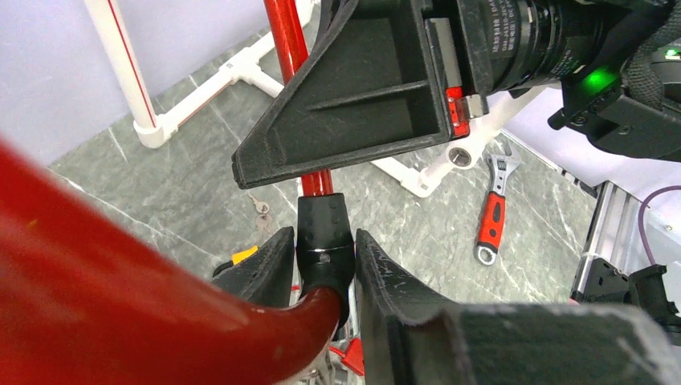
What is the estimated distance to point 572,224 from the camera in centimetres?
61.5

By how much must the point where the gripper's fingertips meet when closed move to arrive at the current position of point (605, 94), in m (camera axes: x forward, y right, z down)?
(0.030, 0.145, -0.070)

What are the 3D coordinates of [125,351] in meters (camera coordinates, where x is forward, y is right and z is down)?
(0.037, -0.023, 0.017)

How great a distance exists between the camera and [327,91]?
0.134m

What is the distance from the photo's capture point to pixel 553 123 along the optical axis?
213mm

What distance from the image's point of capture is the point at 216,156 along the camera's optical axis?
514 mm

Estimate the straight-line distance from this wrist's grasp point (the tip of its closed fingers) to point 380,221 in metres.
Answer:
0.386

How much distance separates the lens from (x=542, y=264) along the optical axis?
0.561 meters

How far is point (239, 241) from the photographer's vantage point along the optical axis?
0.466 metres

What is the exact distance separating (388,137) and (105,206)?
445 mm

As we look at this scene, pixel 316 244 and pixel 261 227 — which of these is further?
pixel 261 227

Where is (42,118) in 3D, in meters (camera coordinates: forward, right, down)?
(0.412, -0.357, -0.092)

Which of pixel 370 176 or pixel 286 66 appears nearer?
pixel 286 66

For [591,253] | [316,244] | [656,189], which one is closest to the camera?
[316,244]

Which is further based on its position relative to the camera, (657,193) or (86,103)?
(657,193)

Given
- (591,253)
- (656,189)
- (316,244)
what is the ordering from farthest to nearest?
(656,189) > (591,253) > (316,244)

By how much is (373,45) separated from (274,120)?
52 millimetres

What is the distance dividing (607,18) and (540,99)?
0.527 meters

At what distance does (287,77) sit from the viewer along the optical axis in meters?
0.140

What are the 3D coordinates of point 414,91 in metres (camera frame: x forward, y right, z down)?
(0.138, 0.030, -0.041)

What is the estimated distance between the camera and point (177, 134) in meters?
0.516

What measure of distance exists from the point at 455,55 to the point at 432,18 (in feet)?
0.057

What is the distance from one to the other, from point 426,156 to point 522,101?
0.866 ft

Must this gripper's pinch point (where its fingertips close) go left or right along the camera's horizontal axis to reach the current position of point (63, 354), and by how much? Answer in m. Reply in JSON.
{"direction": "left", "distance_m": 0.019}

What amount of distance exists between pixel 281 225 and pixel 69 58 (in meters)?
0.319

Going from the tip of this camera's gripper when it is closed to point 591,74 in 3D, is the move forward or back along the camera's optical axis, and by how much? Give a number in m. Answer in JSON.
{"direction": "forward", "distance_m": 0.044}

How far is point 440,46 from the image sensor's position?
0.453 ft
